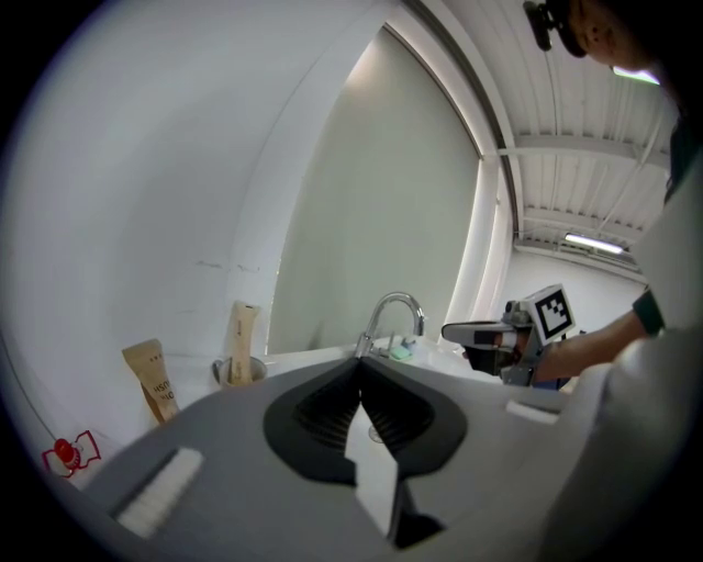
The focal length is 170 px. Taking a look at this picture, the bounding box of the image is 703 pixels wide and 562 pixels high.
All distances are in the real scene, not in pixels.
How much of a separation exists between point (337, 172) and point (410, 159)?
442mm

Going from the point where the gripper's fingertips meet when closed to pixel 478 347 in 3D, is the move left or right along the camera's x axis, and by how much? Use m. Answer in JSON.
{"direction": "right", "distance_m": 0.169}

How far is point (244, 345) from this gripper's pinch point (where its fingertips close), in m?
0.25

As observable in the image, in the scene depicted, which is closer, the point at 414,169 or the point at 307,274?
the point at 307,274

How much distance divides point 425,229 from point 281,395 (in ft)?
3.20

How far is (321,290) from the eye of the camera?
1.824ft

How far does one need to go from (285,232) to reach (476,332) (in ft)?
1.21

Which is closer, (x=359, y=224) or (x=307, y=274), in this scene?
(x=307, y=274)

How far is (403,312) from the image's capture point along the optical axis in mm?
891

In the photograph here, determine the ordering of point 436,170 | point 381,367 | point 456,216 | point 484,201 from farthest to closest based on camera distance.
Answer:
point 484,201
point 456,216
point 436,170
point 381,367

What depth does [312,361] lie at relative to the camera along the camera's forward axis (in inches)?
15.46

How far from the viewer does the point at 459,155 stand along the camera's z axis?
1004 mm

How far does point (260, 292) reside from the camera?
30.4cm

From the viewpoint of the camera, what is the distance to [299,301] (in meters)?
0.52

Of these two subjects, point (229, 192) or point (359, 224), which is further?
point (359, 224)

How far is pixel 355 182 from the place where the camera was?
1.764 ft

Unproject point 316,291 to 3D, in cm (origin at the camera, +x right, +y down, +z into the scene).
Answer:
(-12.3, 4.0, 54.6)

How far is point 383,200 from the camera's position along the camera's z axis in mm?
633

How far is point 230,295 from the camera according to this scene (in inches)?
10.63

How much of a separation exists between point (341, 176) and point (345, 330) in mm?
584

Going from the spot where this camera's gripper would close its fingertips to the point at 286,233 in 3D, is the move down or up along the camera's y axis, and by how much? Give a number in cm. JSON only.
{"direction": "up", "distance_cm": 14.7}

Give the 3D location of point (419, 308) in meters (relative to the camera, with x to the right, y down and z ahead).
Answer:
(0.146, 0.066, 0.352)

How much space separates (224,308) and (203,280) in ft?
0.22

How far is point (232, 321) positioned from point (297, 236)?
290 mm

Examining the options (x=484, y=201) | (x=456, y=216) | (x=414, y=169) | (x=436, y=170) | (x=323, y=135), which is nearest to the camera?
(x=323, y=135)

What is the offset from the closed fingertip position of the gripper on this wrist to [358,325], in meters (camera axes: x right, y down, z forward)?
(0.014, 0.147, 0.594)

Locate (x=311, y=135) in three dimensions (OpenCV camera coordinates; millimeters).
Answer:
(-90, -308, 281)
